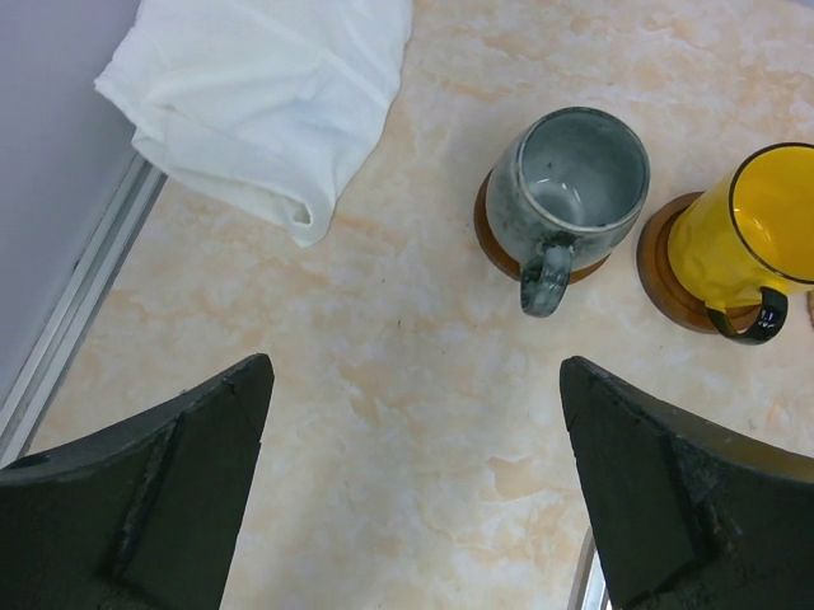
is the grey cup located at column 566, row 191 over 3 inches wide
yes
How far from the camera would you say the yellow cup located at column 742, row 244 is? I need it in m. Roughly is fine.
0.28 meters
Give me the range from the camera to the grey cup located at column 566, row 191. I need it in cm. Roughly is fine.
36 centimeters
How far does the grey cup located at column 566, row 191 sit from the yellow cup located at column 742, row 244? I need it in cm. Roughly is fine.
12 centimeters
